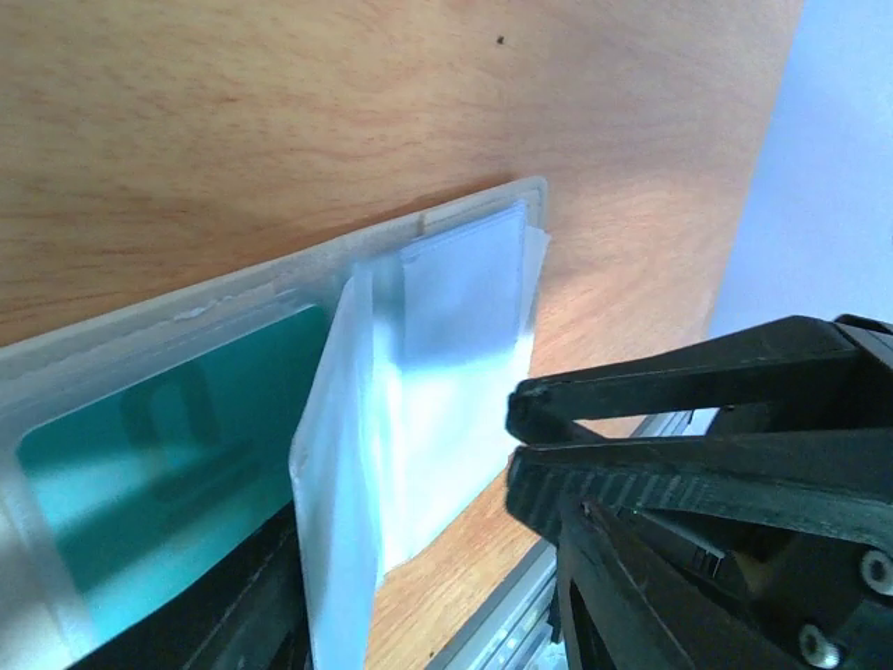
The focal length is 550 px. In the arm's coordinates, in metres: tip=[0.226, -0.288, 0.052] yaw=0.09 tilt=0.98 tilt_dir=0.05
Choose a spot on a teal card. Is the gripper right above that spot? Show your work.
Teal card: pixel (159, 475)
Spot straight below the gripper: (292, 441)
Error right in the picture ≈ -0.026 m
Error up in the picture ≈ 0.009 m (measured in the arm's xy plane; from this camera angle, the point appears below the landing spot)
Picture right, in the arm's axes = (cos(yaw), sin(yaw)) = (cos(0.09), sin(0.09)) = (0.996, 0.090)
Picture up, in the arm's axes = (-sin(yaw), cos(yaw)) = (-0.090, 0.996)
Move = error right * picture right + error up * picture up = -0.026 * (0.996, 0.090) + 0.009 * (-0.090, 0.996) = (-0.027, 0.007) m
New position = tip + move = (0.226, -0.288) + (-0.027, 0.007) = (0.199, -0.281) m
Length of the move = sqrt((-0.027)^2 + 0.007^2) = 0.028 m
Lined up (within 0.02 m)? 0.028 >= 0.02, so no
